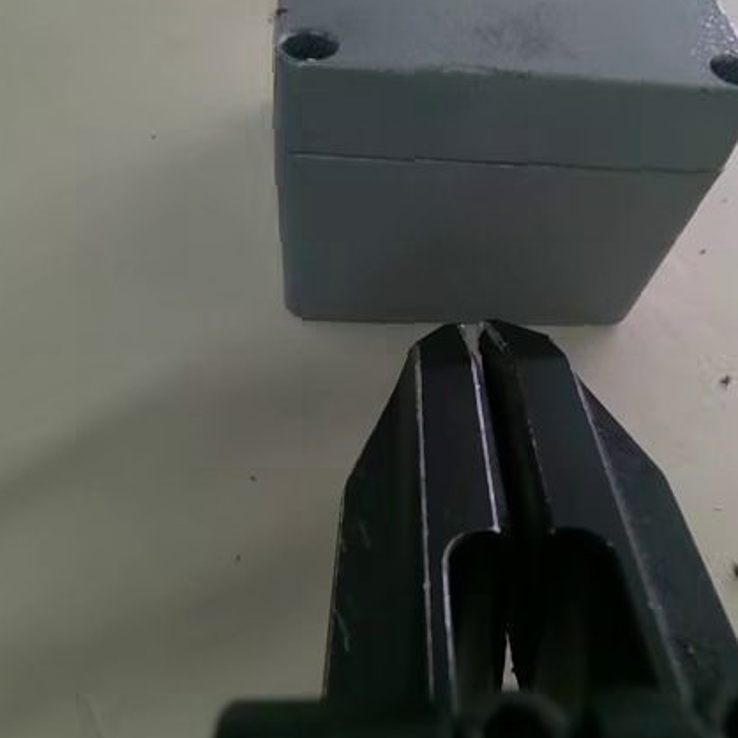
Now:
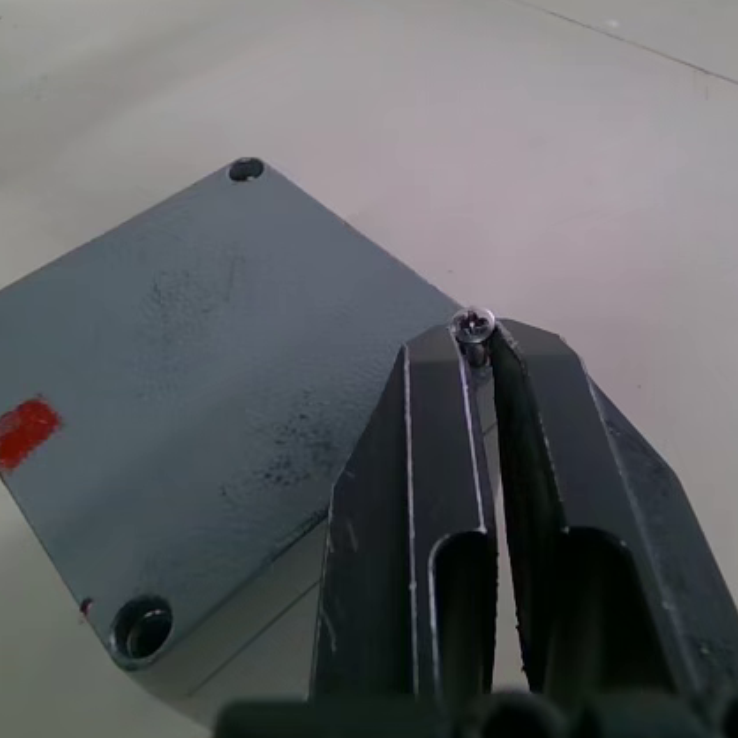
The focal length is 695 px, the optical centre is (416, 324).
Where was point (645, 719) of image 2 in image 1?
on the gripper
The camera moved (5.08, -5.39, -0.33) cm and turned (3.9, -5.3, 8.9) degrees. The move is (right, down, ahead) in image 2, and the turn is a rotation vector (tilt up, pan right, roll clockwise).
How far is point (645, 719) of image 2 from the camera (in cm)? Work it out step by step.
Match in image 1: it moves with the camera, so can't triangulate
Estimated depth ≈ 4.8 cm
